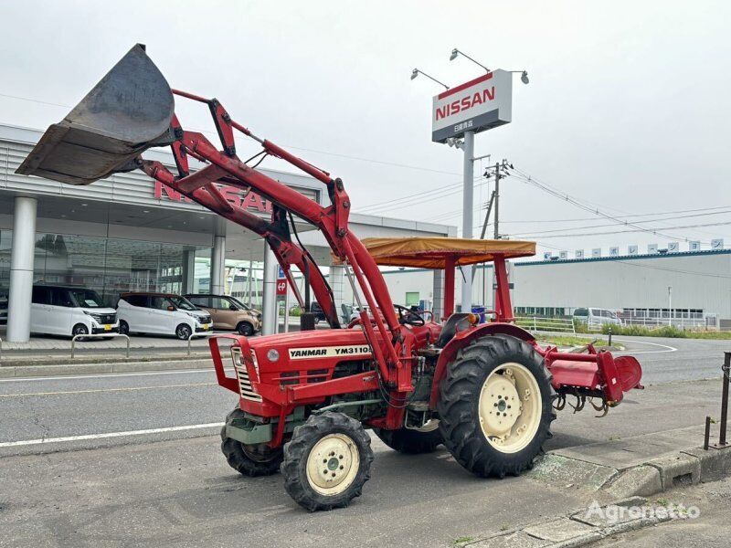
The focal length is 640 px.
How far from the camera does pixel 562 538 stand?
14.1 feet

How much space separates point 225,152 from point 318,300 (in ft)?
6.06

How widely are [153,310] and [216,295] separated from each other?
3.55 meters

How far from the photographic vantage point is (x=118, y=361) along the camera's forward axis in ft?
52.1

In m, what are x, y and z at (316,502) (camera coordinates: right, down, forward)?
(-0.37, 1.74, 4.85)

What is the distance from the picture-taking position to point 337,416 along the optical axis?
16.5 ft

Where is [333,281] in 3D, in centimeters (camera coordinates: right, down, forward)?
(-156, 38, 3156)

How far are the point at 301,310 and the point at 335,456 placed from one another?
5.96 feet

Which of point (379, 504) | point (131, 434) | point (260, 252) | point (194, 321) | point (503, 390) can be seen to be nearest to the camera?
point (379, 504)

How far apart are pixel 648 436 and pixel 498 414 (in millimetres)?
2137

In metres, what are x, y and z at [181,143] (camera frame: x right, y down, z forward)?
(-1.39, -0.98, 4.82)

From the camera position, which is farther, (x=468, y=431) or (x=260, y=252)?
(x=260, y=252)

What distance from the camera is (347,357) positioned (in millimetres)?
5691

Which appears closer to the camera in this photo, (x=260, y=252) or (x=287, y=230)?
(x=287, y=230)

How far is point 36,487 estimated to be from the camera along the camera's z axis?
18.3ft

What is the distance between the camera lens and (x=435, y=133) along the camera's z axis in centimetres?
2345

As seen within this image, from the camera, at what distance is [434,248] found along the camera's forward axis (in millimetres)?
6090

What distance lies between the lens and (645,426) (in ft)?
28.0

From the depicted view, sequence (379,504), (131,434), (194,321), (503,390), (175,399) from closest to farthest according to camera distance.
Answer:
1. (379,504)
2. (503,390)
3. (131,434)
4. (175,399)
5. (194,321)

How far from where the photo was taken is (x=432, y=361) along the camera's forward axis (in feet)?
20.4

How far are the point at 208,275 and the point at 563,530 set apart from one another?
83.2 feet

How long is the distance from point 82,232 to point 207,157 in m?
23.1

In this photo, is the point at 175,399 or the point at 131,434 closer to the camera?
the point at 131,434
